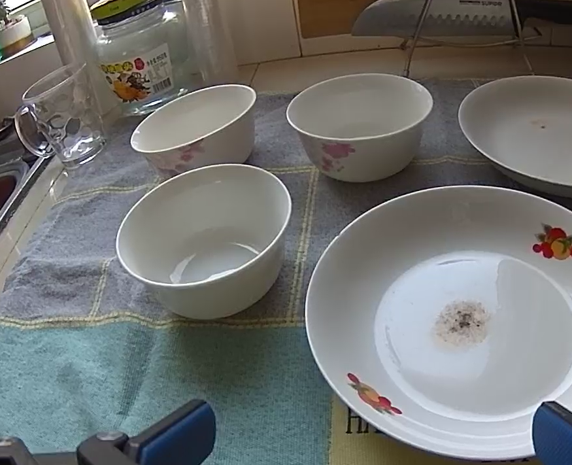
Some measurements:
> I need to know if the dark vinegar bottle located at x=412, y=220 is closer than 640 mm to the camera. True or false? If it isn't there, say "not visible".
not visible
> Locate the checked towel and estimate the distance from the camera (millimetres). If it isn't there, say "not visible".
x=119, y=361, 288 mm
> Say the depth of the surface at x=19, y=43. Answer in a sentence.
From the viewpoint of this photo, the surface at x=19, y=43 is 655 mm away.
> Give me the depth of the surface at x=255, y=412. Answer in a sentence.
The z-distance from the camera to the surface at x=255, y=412 is 246 mm.
